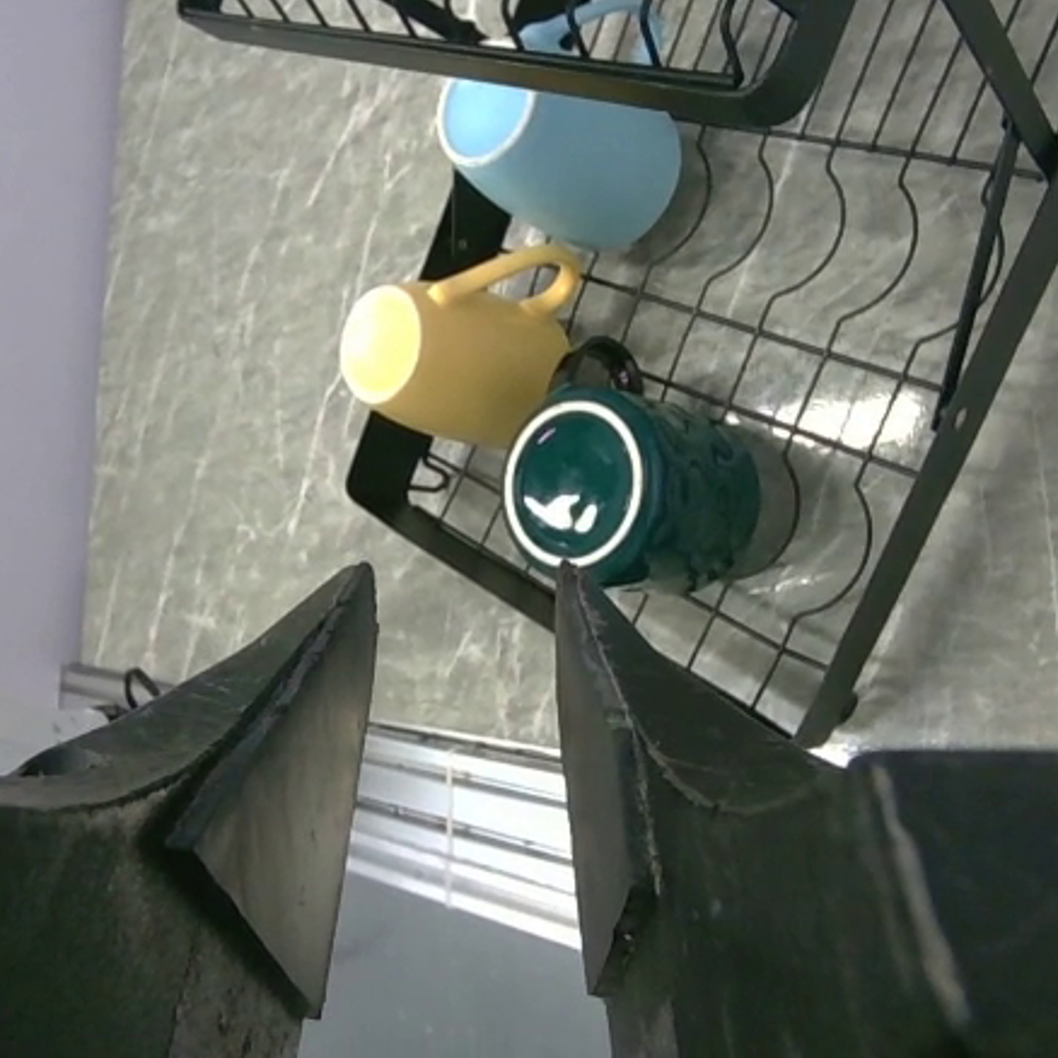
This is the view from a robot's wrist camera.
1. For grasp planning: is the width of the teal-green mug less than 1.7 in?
no
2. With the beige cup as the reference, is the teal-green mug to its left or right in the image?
right
